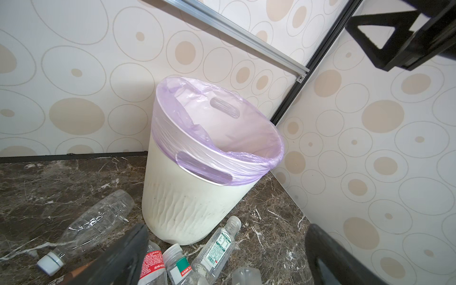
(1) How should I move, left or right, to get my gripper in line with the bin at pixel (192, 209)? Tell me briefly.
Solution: Left, judging by the image.
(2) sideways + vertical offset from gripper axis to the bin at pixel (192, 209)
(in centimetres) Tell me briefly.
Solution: Go 5.8cm left and 14.3cm down.
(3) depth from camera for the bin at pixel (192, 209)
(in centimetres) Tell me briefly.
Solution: Depth: 28.8cm.
